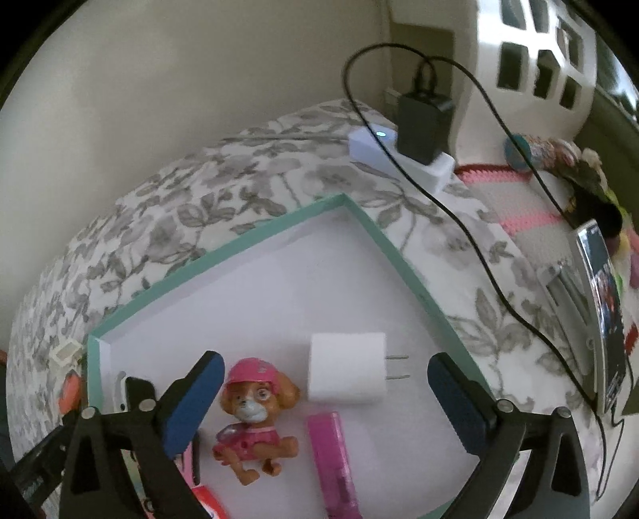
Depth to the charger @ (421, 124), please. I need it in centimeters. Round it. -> 17 centimeters
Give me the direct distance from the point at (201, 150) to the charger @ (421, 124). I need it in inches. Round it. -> 14 inches
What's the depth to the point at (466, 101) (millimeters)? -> 179 millimeters
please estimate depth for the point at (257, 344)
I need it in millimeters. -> 167 millimeters
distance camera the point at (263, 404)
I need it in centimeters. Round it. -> 12 centimeters
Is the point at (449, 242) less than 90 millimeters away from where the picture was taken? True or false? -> False
